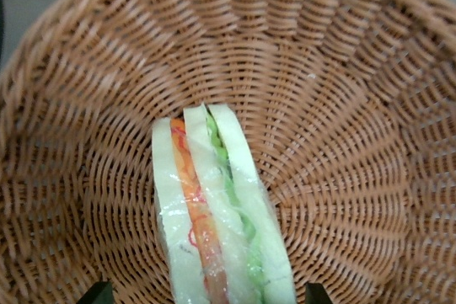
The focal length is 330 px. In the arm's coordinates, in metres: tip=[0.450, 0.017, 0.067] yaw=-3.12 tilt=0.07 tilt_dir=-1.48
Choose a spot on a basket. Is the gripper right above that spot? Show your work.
Basket: pixel (368, 146)
Where the gripper would land: (211, 288)
Offset right in the picture ≈ 0.097 m
Offset up in the picture ≈ 0.070 m
Picture right, in the arm's axes = (cos(yaw), sin(yaw)) = (cos(-3.12), sin(-3.12)) = (-1.000, -0.022)
Picture up, in the arm's axes = (-sin(yaw), cos(yaw)) = (0.022, -1.000)
Move = offset right × picture right + offset up × picture up = 0.097 × (-1.000, -0.022) + 0.070 × (0.022, -1.000) = (-0.095, -0.072) m
Target = tip + move = (0.450, 0.017) + (-0.095, -0.072) = (0.355, -0.055) m
Length of the move = √((-0.095)² + (-0.072)²) = 0.119 m
Lined up (within 0.02 m)? 0.119 ≥ 0.02, so no
